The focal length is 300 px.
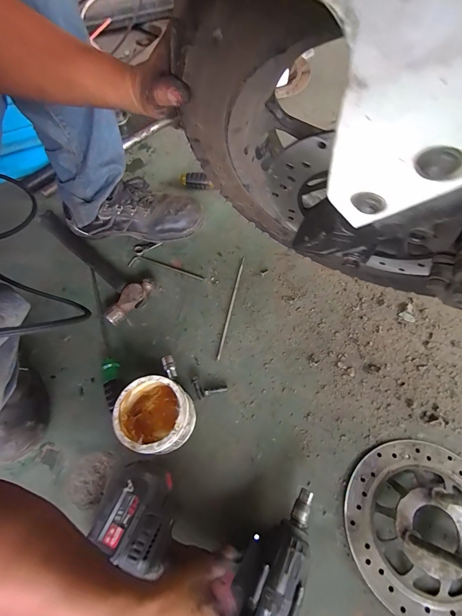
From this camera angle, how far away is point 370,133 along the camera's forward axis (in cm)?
13.6

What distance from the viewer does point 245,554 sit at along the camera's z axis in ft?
1.245

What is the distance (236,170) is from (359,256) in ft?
0.582

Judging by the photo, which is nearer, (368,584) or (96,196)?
(368,584)

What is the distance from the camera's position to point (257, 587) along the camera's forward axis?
1.139ft

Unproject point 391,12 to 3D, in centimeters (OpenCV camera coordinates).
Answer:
(5.3, -9.7, 10.0)

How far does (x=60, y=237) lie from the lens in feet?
2.158

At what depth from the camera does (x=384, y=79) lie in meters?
0.115

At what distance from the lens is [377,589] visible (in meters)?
0.388

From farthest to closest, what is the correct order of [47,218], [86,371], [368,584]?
[47,218] → [86,371] → [368,584]

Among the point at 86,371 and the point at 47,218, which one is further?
the point at 47,218

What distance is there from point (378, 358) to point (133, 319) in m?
0.448

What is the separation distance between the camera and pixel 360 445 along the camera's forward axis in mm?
464

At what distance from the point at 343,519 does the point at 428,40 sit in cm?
50.9

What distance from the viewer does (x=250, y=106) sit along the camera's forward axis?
0.266 m

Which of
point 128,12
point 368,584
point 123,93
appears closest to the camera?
point 123,93

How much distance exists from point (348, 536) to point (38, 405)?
0.494m

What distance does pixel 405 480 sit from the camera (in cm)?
43.6

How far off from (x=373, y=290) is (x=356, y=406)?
221mm

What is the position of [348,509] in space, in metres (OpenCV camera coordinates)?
(0.165, 0.283, 0.429)

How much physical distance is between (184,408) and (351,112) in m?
0.389

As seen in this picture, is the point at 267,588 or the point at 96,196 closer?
the point at 267,588

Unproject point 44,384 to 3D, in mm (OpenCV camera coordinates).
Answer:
(-326, 134, 532)
